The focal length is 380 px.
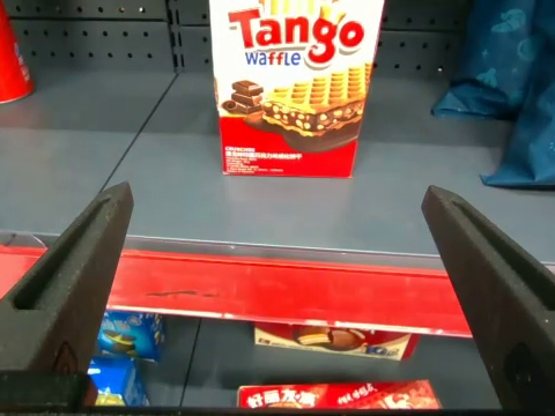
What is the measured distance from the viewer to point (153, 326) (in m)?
0.56

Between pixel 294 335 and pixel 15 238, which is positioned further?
pixel 294 335

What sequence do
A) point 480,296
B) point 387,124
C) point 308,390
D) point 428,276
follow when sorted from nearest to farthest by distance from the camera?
1. point 480,296
2. point 428,276
3. point 387,124
4. point 308,390

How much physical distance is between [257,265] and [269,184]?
7.6 centimetres

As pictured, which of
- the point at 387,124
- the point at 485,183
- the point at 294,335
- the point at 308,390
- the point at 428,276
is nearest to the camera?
the point at 428,276

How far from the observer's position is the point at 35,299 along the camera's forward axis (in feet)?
0.25

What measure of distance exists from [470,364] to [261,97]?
1.940 ft

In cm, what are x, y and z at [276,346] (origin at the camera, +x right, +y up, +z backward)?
(-0.1, -23.0, -62.8)

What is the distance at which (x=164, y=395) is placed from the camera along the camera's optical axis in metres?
0.56

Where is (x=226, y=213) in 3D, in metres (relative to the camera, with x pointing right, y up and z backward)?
(-0.034, -0.004, -0.251)

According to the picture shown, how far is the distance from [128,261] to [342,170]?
0.16 m

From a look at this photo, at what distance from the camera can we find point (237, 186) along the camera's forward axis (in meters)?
0.28

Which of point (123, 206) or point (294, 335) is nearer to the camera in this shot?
point (123, 206)

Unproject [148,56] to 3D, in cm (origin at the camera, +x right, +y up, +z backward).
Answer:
(-15.6, 18.4, -44.9)

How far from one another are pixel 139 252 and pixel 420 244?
17.1 centimetres

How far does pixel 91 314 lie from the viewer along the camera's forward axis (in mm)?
89

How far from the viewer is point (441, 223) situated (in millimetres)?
117

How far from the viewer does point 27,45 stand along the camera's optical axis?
44.1 centimetres

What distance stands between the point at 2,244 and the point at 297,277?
18.8 centimetres

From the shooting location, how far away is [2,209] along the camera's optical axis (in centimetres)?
24.6

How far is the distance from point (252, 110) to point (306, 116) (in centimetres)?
3.6

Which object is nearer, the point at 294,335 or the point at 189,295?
the point at 189,295

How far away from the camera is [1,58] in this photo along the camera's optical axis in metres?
0.34
